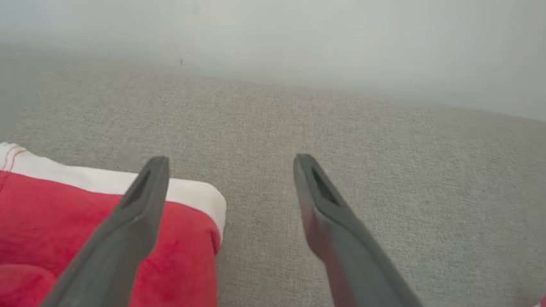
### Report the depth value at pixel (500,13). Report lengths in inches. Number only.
15.6

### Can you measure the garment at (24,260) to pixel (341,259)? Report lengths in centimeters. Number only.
16.3

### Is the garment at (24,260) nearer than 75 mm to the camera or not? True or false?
False

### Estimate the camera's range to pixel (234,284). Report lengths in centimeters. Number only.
19.3

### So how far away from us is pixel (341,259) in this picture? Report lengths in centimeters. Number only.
7.4

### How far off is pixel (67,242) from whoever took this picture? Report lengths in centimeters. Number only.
15.5

